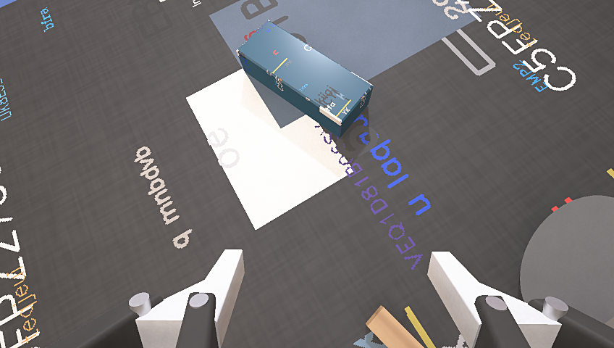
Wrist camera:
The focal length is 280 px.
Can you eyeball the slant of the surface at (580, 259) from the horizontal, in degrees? 90
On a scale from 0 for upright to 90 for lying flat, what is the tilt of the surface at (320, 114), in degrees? 0
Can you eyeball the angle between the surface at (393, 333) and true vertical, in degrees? 90
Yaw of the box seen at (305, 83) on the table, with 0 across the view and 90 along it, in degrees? 39
